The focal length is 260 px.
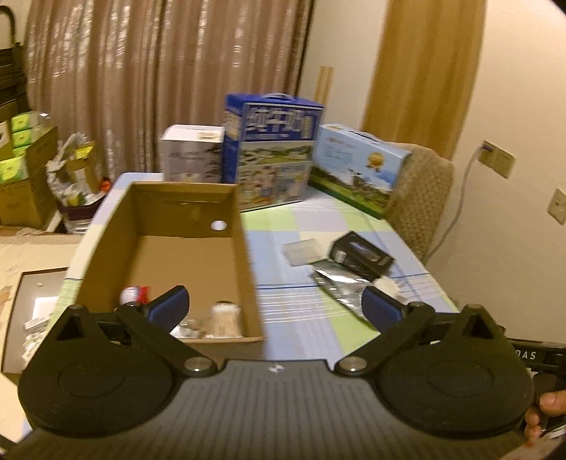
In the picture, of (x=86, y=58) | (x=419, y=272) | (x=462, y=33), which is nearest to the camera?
(x=419, y=272)

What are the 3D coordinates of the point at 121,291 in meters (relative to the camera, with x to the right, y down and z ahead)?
(-0.265, 0.116, 0.387)

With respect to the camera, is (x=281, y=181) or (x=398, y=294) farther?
(x=281, y=181)

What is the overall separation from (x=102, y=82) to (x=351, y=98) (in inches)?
55.68

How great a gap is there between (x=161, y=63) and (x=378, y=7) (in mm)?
1149

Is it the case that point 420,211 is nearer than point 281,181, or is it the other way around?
point 281,181

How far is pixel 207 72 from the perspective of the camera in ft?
4.351

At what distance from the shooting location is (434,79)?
74.3 cm

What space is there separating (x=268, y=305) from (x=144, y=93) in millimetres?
1432

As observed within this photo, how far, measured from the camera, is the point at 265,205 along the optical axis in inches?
27.14

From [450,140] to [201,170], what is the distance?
998 mm

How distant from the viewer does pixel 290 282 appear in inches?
19.38

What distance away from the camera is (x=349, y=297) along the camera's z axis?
0.452 meters

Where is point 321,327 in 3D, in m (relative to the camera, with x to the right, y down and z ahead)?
(0.075, 0.174, 0.413)

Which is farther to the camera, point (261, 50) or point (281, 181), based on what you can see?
point (261, 50)

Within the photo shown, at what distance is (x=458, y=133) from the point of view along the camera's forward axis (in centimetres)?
89.2

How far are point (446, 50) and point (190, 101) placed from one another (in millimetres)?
1361

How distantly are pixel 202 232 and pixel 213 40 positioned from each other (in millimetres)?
1281

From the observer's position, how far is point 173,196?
48.2cm

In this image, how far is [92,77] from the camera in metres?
1.124

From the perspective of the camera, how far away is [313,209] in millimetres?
736

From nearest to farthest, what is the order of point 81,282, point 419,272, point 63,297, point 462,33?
point 81,282 < point 63,297 < point 419,272 < point 462,33

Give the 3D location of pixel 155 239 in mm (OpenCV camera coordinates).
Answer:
(-255, 34, 517)
